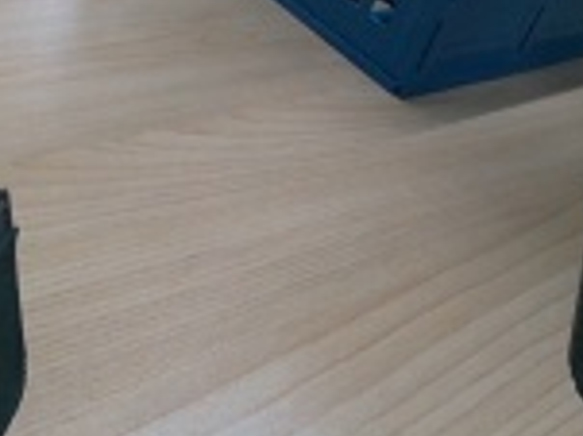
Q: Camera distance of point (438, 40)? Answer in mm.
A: 376 mm
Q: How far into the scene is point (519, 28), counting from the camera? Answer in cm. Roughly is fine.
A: 42 cm
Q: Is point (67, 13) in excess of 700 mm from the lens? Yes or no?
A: no
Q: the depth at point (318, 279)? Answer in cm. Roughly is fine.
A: 27 cm
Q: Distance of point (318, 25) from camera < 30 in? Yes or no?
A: yes
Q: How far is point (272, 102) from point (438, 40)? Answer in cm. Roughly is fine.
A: 8 cm
